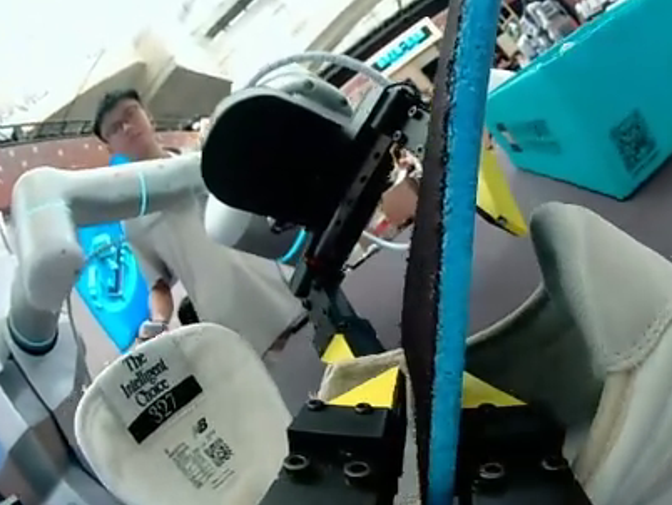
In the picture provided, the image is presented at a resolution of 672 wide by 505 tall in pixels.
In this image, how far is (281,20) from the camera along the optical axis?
18.574ft

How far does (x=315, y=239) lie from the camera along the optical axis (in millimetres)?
217

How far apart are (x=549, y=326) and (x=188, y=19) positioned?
6798mm

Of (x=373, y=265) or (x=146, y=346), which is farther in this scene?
(x=373, y=265)

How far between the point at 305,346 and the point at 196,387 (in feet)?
1.85

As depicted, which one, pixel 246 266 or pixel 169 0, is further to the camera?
pixel 169 0

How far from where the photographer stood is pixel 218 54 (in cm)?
567.4

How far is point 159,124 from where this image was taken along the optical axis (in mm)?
5201

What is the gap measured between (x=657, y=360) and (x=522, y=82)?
0.31m

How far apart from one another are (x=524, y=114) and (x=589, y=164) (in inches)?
4.21

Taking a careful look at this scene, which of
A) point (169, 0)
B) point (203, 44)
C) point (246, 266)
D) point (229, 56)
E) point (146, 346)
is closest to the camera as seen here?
point (146, 346)

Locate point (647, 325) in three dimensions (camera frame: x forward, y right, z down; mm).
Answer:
(52, 65, 17)

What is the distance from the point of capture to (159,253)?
0.98 m

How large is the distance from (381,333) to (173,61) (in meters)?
5.83

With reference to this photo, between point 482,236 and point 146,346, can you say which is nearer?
point 146,346

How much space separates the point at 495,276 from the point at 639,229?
0.512ft

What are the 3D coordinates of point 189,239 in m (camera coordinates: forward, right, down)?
(0.961, -0.429, -0.032)

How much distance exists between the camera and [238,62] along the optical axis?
6.03 meters

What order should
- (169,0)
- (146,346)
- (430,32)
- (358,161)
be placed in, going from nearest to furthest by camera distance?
(146,346), (358,161), (169,0), (430,32)

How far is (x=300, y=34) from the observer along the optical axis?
6.10m

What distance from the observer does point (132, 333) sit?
1670 mm

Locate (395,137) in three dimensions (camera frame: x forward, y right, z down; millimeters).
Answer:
(180, 30, -61)

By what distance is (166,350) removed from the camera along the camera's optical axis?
0.423ft
